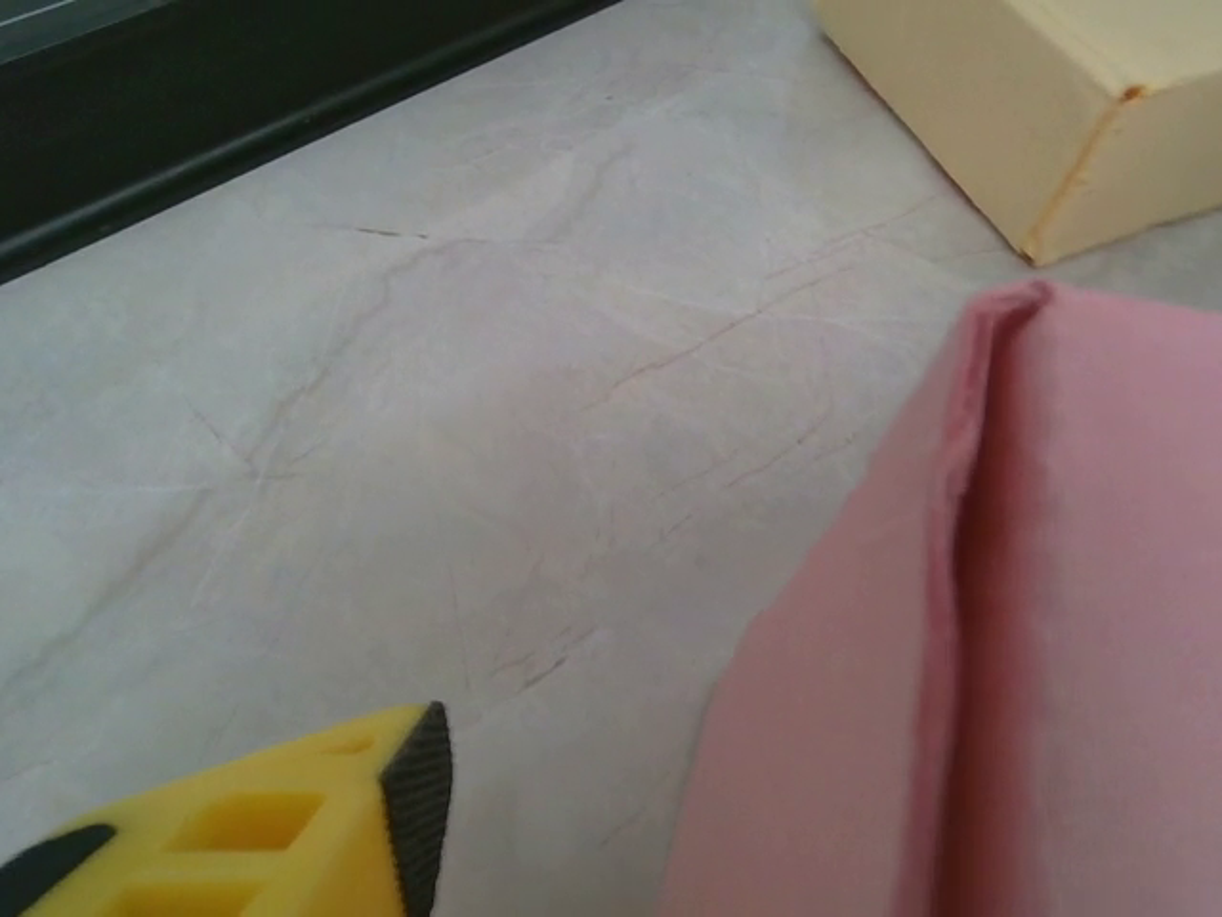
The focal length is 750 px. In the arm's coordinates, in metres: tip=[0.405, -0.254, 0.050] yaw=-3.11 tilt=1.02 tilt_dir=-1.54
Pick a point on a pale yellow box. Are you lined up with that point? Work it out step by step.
Pale yellow box: at (1014, 98)
Going straight down, the gripper lands at: (605, 787)
Error right in the picture ≈ 0.088 m
Error up in the picture ≈ 0.130 m
Picture right, in the arm's axes = (cos(yaw), sin(yaw)) = (cos(-3.11), sin(-3.11)) = (-1.000, -0.032)
Picture up, in the arm's axes = (-sin(yaw), cos(yaw)) = (0.032, -1.000)
Move = error right · picture right + error up · picture up = 0.088 · (-1.000, -0.032) + 0.130 · (0.032, -1.000) = (-0.084, -0.133) m
Target = tip + move = (0.405, -0.254) + (-0.084, -0.133) = (0.321, -0.387) m
Distance to move = √((-0.084)² + (-0.133)²) = 0.157 m
Lined up (within 0.02 m)? 0.157 ≥ 0.02, so no
